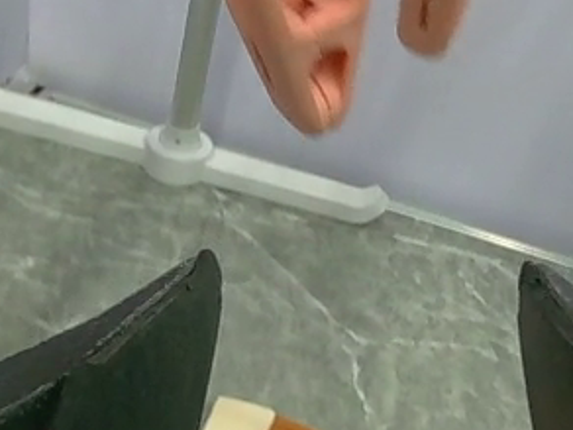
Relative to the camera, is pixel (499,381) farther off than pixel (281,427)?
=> Yes.
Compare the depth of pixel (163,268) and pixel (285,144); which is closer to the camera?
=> Pixel (163,268).
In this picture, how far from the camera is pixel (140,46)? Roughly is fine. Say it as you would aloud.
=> Seventy-six centimetres.
